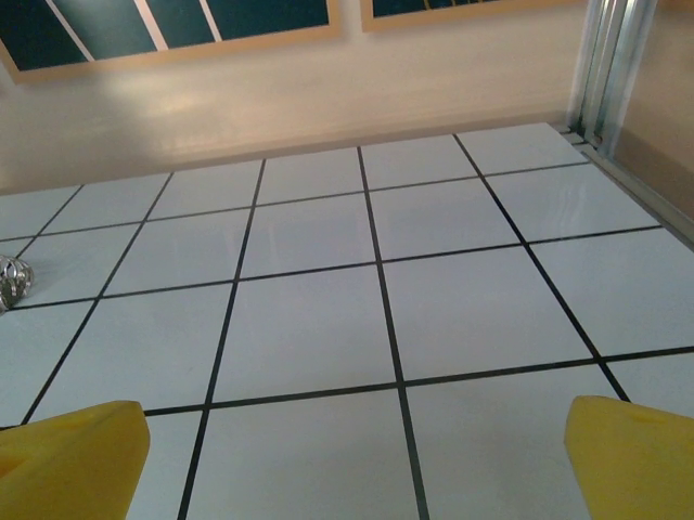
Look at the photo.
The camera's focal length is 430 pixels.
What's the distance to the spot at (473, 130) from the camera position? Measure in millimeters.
around 478 mm
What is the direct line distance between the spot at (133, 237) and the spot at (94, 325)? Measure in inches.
around 4.2 in
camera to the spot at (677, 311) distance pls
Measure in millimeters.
around 231 mm
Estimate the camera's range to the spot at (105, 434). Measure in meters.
around 0.080 m
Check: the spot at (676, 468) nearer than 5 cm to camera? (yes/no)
no
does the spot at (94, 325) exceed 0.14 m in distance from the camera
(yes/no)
yes
